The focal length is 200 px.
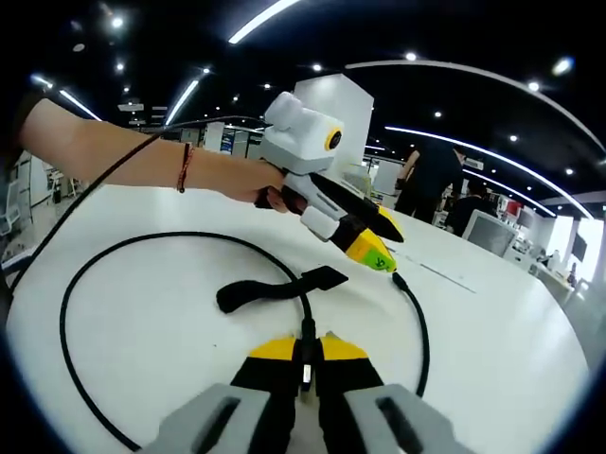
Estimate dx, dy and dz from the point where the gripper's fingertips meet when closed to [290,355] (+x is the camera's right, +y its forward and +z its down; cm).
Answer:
(-1.8, -4.4, -0.1)

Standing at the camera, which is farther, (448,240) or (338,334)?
(448,240)

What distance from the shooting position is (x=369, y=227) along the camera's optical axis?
0.233 m

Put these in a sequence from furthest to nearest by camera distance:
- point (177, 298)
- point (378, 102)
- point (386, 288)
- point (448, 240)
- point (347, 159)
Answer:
1. point (378, 102)
2. point (347, 159)
3. point (448, 240)
4. point (386, 288)
5. point (177, 298)

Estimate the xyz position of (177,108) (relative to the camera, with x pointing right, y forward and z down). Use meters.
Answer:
(-3.469, 3.684, -3.599)

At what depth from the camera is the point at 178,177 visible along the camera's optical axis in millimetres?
188

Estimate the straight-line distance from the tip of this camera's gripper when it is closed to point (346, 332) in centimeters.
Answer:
2.8

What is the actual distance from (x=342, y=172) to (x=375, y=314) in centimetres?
301.7

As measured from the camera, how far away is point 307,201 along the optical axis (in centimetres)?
19.0

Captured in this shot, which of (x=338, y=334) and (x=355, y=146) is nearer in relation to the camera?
(x=338, y=334)

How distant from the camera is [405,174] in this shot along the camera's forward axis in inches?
64.64

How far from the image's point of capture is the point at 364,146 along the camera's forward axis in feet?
9.901

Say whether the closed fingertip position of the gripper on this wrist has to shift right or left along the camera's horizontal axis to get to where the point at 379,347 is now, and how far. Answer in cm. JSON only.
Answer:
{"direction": "right", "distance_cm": 4.4}

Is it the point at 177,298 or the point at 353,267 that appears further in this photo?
the point at 353,267

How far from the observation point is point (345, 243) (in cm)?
17.2

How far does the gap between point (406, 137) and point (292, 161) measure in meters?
5.671

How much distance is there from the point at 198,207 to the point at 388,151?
568.8 centimetres

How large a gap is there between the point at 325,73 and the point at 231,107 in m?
3.058

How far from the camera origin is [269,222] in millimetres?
358

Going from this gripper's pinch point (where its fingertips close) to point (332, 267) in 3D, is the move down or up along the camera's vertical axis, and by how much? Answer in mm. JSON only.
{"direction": "up", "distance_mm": 23}

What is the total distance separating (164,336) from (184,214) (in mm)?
280

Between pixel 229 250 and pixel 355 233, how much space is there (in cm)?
14.9

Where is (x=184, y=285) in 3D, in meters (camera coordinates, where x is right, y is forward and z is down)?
(-0.108, 0.151, 0.040)

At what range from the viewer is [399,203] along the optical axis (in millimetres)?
1792

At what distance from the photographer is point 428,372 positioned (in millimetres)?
102

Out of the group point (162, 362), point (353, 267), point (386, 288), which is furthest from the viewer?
point (353, 267)

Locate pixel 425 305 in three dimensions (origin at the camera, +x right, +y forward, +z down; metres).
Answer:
(0.135, 0.186, 0.074)
